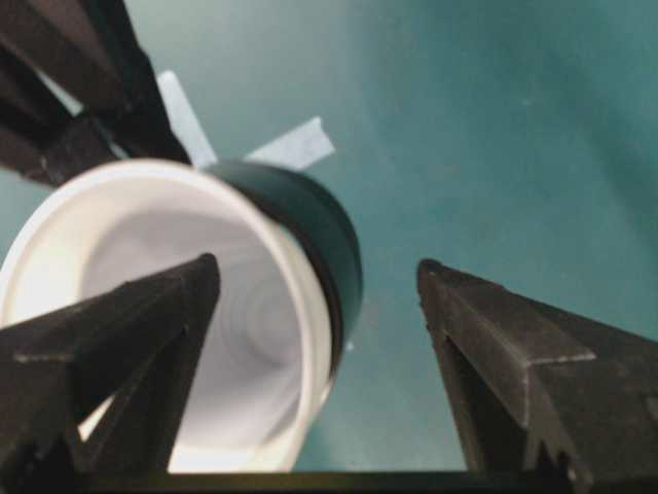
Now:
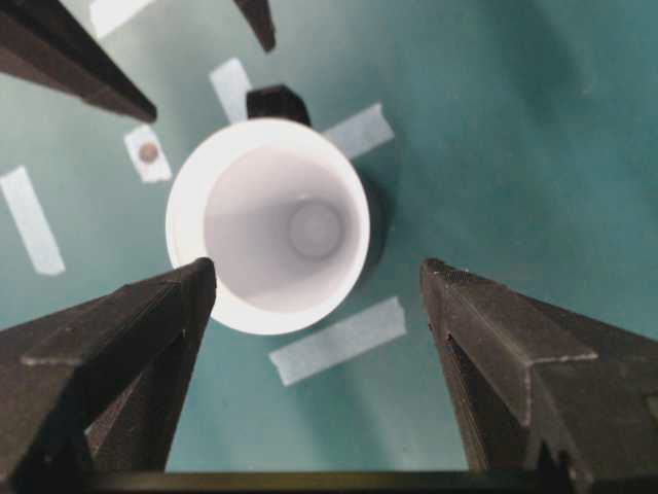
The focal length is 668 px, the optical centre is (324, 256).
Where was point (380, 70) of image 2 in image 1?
[320, 79]
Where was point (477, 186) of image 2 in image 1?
[421, 198]
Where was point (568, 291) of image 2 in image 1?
hidden
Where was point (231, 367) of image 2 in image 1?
hidden
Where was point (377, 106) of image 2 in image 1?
[317, 120]
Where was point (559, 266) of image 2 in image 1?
[504, 276]
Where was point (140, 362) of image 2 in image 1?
on the gripper
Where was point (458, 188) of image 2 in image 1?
[401, 200]
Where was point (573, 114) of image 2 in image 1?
[515, 123]
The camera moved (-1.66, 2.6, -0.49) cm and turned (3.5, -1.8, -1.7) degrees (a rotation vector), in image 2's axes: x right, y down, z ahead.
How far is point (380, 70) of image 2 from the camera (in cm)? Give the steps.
Match in image 1: (320, 79)
Lens distortion: small
Without the rotation = (320, 79) rotated by (-3.5, 1.8, 1.7) degrees = (345, 122)
Disparity in y = 122 - 70 = 52 px
Pixels from centre = 122 - 256 = -134 px
Depth = (focal length × move down - pixels from centre × move ahead) / disparity = (668 × 2.6 - (-134) × (-0.49)) / 52 = (1736.8 - 65.66) / 52 = 1671.14 / 52 = 32.1 cm
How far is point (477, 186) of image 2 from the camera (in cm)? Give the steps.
Match in image 1: (421, 198)
Lens distortion: small
Without the rotation = (421, 198) rotated by (-3.5, 1.8, 1.7) degrees = (443, 242)
Disparity in y = 242 - 186 = 56 px
Pixels from centre = 242 - 256 = -14 px
Depth = (focal length × move down - pixels from centre × move ahead) / disparity = (668 × 2.6 - (-14) × (-0.49)) / 56 = (1736.8 - 6.86) / 56 = 1729.94 / 56 = 30.9 cm
